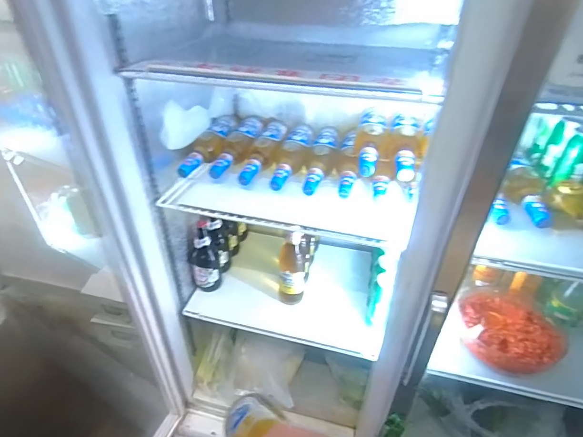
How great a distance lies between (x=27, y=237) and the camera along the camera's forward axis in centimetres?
110.3

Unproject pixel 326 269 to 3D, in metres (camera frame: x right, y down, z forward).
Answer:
(0.108, 0.161, 1.102)

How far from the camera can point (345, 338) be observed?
2.955 feet

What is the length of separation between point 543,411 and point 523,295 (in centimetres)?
33.7

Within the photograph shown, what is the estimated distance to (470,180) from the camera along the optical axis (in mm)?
437

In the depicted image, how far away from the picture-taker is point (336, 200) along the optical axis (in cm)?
83.7

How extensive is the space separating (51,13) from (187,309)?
712 mm

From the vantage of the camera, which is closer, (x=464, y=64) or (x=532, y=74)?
(x=532, y=74)

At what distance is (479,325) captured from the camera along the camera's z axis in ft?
2.71

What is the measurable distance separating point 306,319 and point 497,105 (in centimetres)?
71.7

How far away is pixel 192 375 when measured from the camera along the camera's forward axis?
1105mm

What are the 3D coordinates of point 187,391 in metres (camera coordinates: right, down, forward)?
(-0.320, 0.536, 1.085)

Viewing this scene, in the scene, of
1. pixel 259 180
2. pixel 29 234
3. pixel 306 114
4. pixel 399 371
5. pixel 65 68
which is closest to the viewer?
pixel 65 68

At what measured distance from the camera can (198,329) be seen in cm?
117.1

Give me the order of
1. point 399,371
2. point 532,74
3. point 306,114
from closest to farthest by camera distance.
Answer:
point 532,74
point 399,371
point 306,114

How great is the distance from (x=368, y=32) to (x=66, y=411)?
5.505ft

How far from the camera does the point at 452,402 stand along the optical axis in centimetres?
101.6

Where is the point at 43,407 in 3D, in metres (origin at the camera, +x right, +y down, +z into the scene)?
(-0.931, 0.711, 1.318)

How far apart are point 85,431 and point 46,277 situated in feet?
2.16

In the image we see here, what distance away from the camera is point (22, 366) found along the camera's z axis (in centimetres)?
130.2

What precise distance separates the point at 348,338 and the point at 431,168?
0.56 m

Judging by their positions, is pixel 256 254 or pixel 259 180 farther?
pixel 256 254
